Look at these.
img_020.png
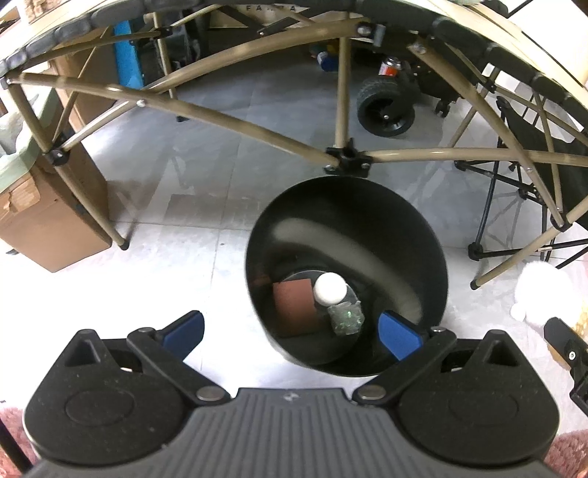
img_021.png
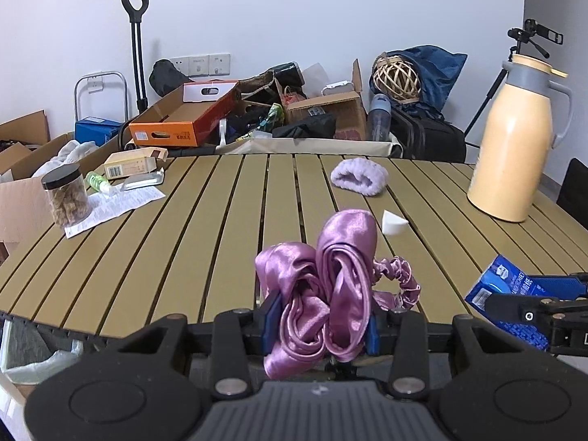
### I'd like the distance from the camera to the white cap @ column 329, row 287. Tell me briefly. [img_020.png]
Somewhere near 496 millimetres.

